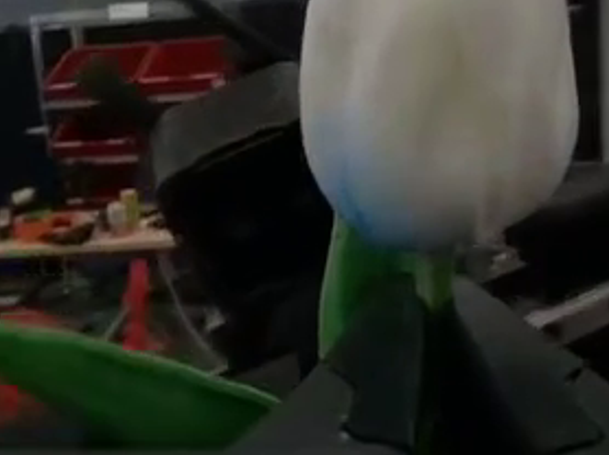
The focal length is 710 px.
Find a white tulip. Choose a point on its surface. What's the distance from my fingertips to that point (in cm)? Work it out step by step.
Where the fingertips would meet: pixel (438, 314), depth ≈ 11.0 cm
White tulip: pixel (439, 92), depth ≈ 8.8 cm
Ahead = object depth - fingertip depth = 8.8 - 11.0 = -2.2 cm
Right of the fingertips ≈ -0.2 cm
Down from the fingertips ≈ -3.1 cm
Straight-line distance = sqrt(ahead^2 + right^2 + down^2) = sqrt((-2.2)^2 + (-0.2)^2 + (-3.1)^2) = 3.8 cm
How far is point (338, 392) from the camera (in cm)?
6.9
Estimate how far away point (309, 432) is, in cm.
6.2
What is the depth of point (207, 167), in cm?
17.8
